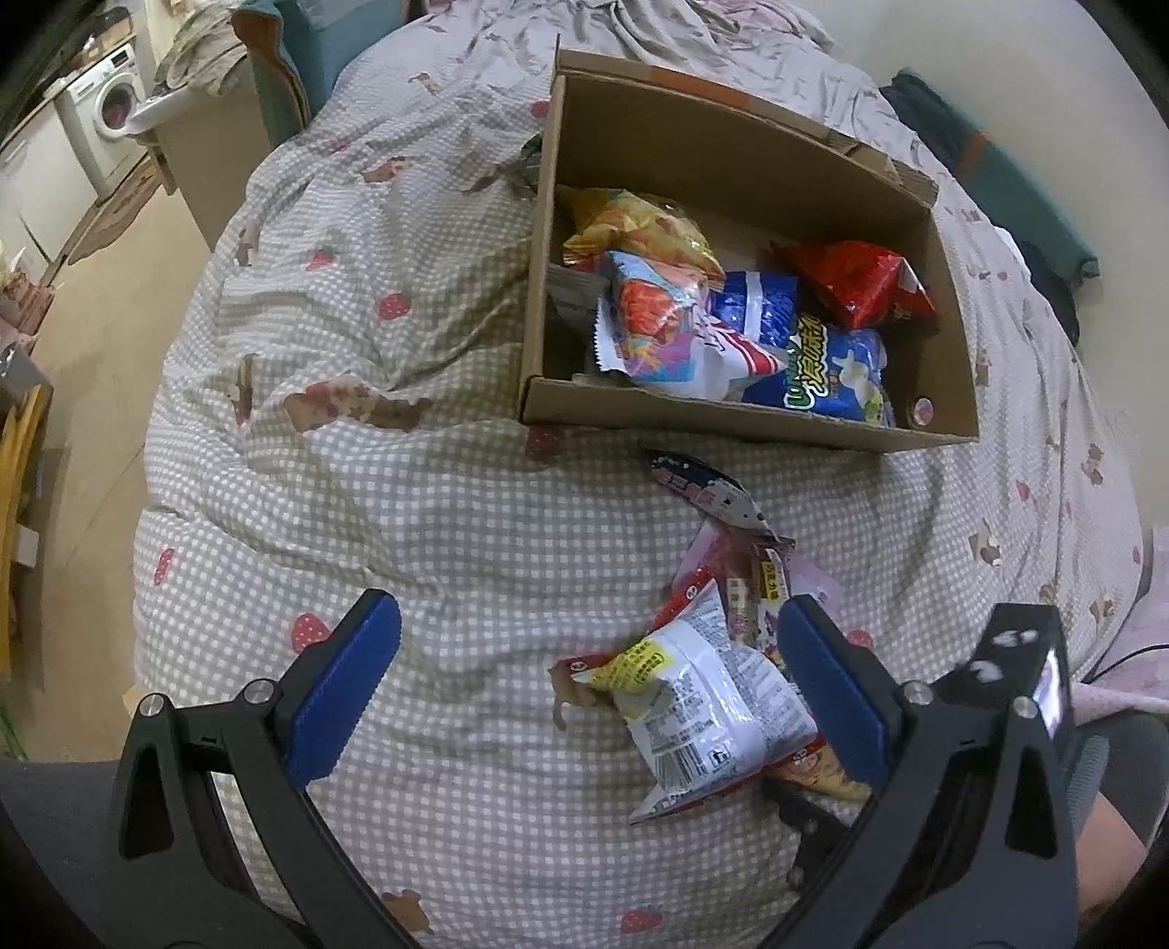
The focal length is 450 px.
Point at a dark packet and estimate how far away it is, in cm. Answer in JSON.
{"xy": [702, 490], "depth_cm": 22.9}
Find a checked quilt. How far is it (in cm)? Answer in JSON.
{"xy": [410, 468], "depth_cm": 20.1}
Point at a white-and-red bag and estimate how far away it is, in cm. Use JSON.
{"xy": [702, 701], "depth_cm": 15.7}
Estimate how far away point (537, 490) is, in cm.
22.3
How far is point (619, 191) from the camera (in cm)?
22.3
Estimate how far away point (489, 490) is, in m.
0.215
